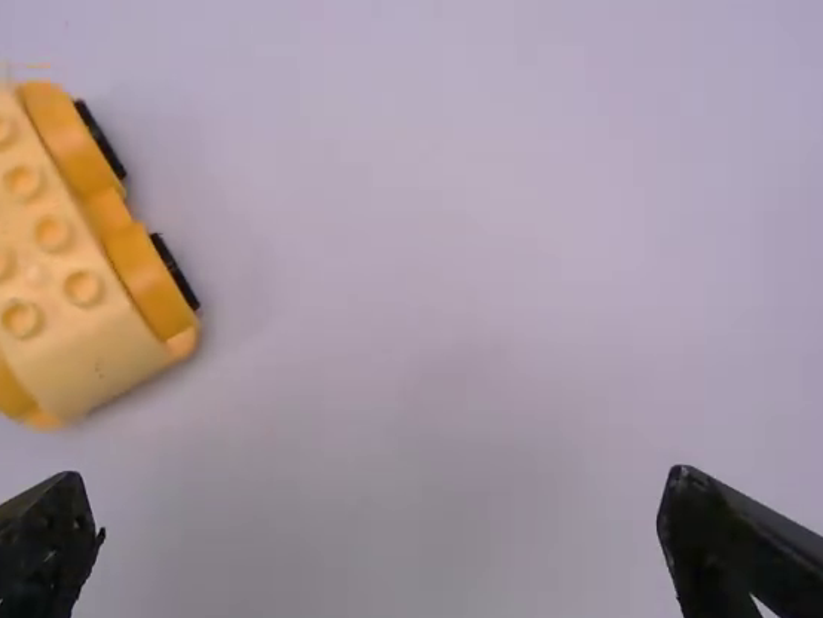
For the fingertips to be even with the yellow block build @ (x=76, y=308), the arm must advance 58 millimeters.
The lateral correction needed for the pale yellow top block @ (x=76, y=340) is to the left.
Lining up the fingers on the yellow block build @ (x=76, y=308) means moving them 75 millimeters to the left and 5 millimeters up.
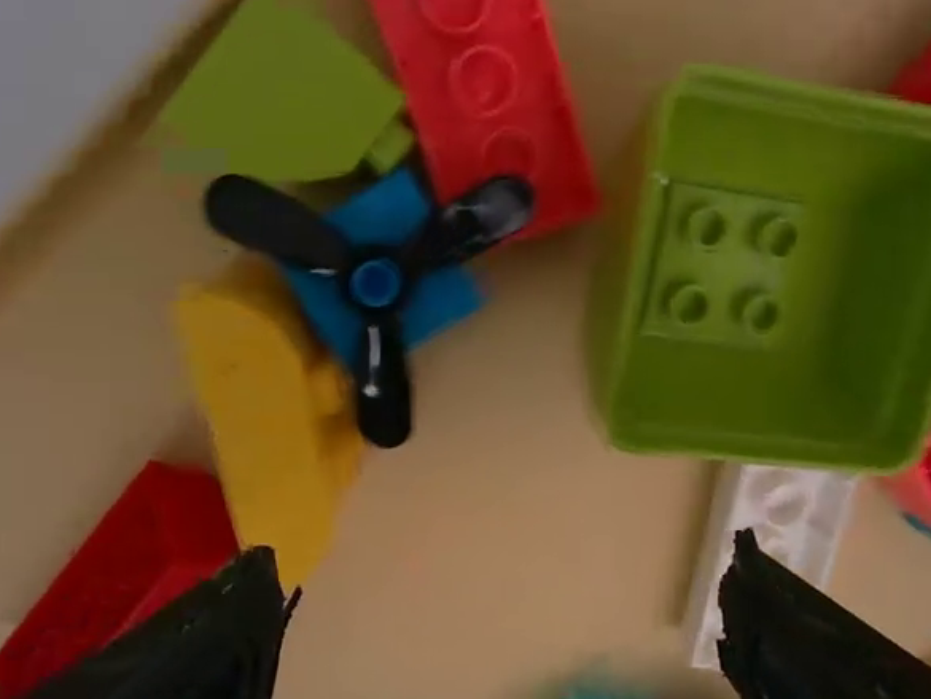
For the fingertips to be even with the yellow block @ (x=271, y=392), the arm must advance 34 millimeters.
The lateral correction needed for the yellow block @ (x=271, y=392) is to the left.
